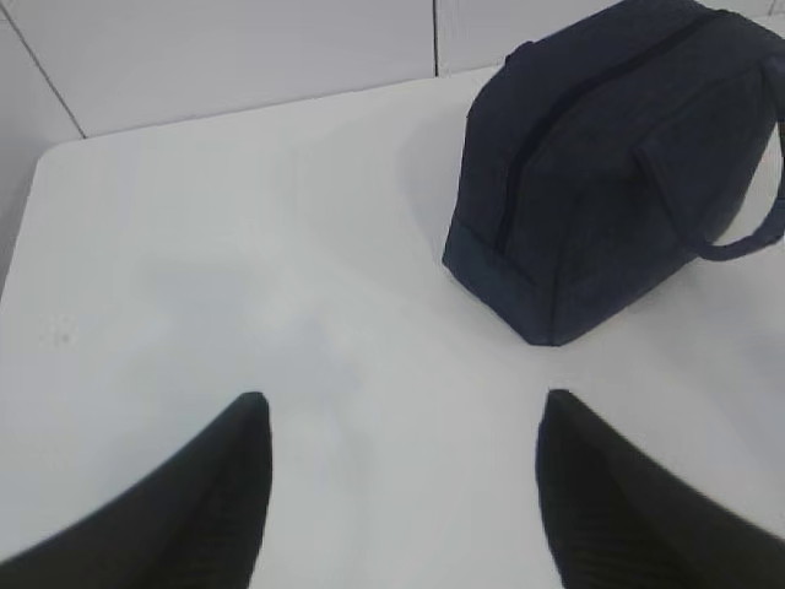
Operator: Along the gripper's pointing direction, would the bag @ [617, 135] lie beyond a 10 cm advance?
(A) Yes
(B) No
Robot: (A)
Operator: For alignment with the zipper, would you move the gripper left or right?
(A) left
(B) right
Robot: (B)
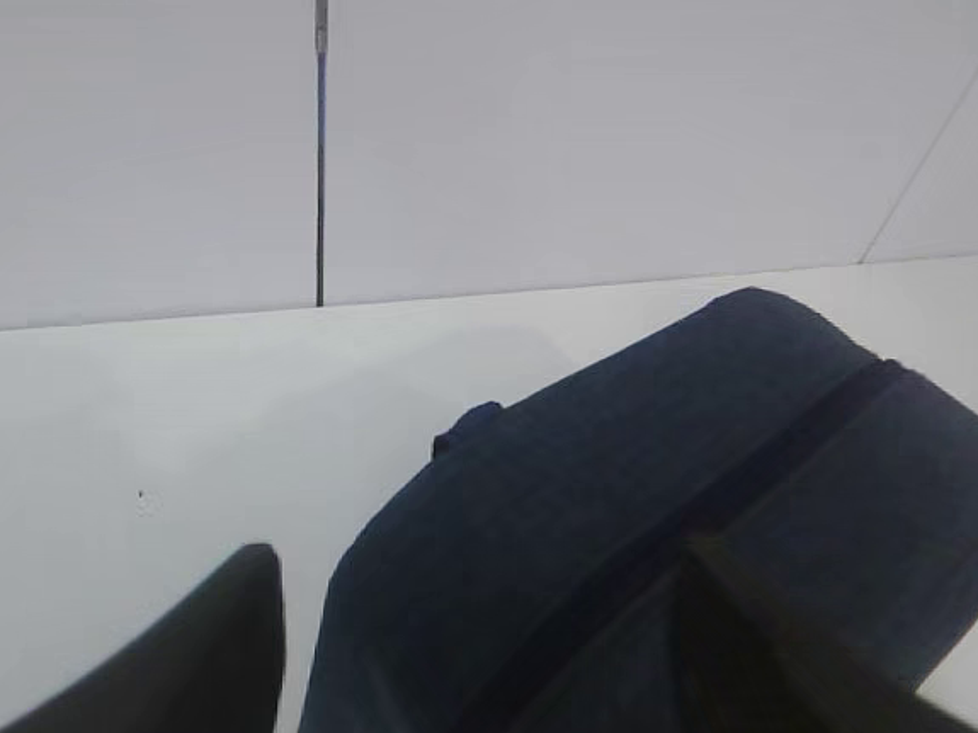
Operator: Along the gripper's pointing direction, would the zipper lie beyond a 2.8 cm advance?
(A) No
(B) Yes
Robot: (B)
Operator: For alignment with the zipper, would you move the gripper left or right?
(A) right
(B) left
Robot: (A)
